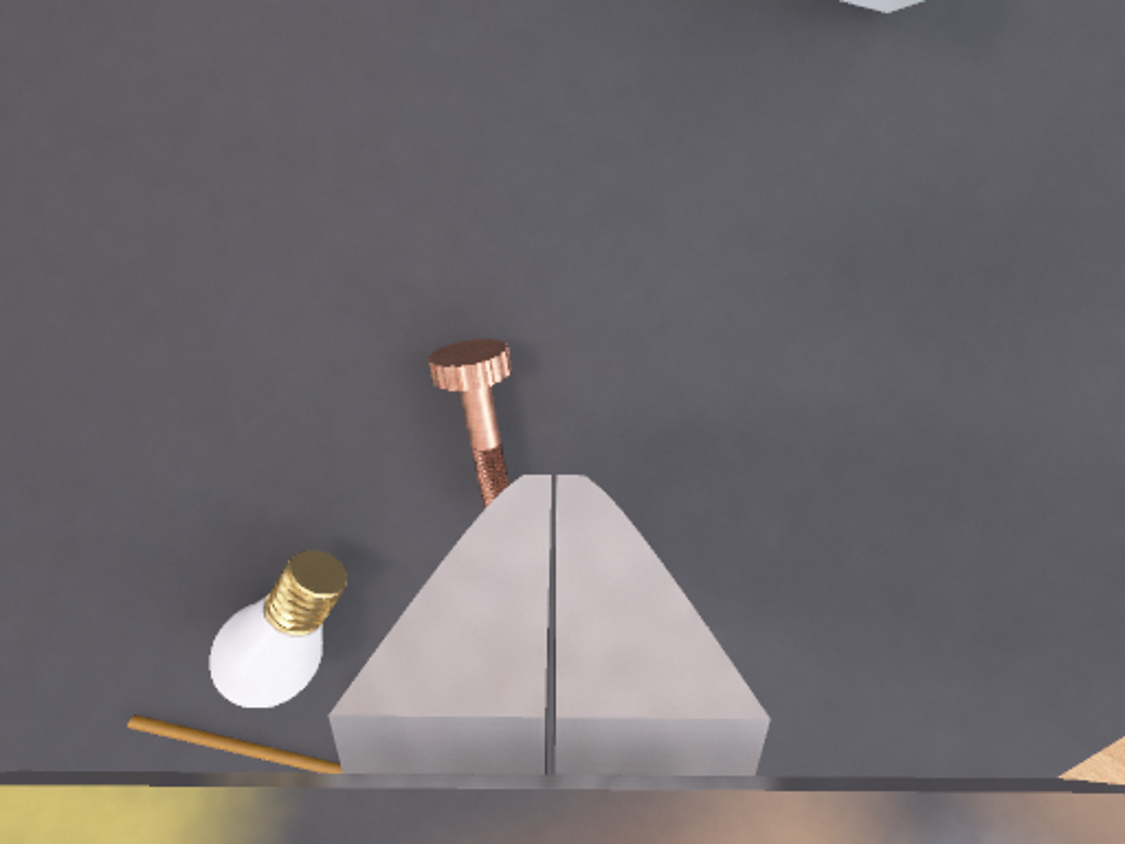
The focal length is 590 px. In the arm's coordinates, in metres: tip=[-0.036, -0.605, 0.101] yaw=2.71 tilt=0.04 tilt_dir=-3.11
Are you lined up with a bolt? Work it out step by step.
Bolt: at (471, 374)
Spot straight below the gripper: (548, 400)
Error right in the picture ≈ -0.018 m
Error up in the picture ≈ 0.015 m
Picture right, in the arm's axes = (cos(yaw), sin(yaw)) = (cos(2.71), sin(2.71)) = (-0.908, 0.418)
Picture up, in the arm's axes = (-sin(yaw), cos(yaw)) = (-0.418, -0.908)
Move = error right * picture right + error up * picture up = -0.018 * (-0.908, 0.418) + 0.015 * (-0.418, -0.908) = (0.010, -0.021) m
New position = tip + move = (-0.036, -0.605) + (0.010, -0.021) = (-0.026, -0.626) m
Distance to move = sqrt(0.010^2 + (-0.021)^2) = 0.023 m
Lined up (within 0.02 m)? 0.023 >= 0.02, so no
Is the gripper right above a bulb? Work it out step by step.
Bulb: at (277, 634)
Spot straight below the gripper: (548, 400)
Error right in the picture ≈ -0.073 m
Error up in the picture ≈ -0.058 m
Picture right, in the arm's axes = (cos(yaw), sin(yaw)) = (cos(2.71), sin(2.71)) = (-0.908, 0.418)
Picture up, in the arm's axes = (-sin(yaw), cos(yaw)) = (-0.418, -0.908)
Move = error right * picture right + error up * picture up = -0.073 * (-0.908, 0.418) + (-0.058) * (-0.418, -0.908) = (0.091, 0.022) m
New position = tip + move = (-0.036, -0.605) + (0.091, 0.022) = (0.055, -0.583) m
Distance to move = sqrt(0.091^2 + 0.022^2) = 0.094 m
Lined up (within 0.02 m)? 0.094 >= 0.02, so no
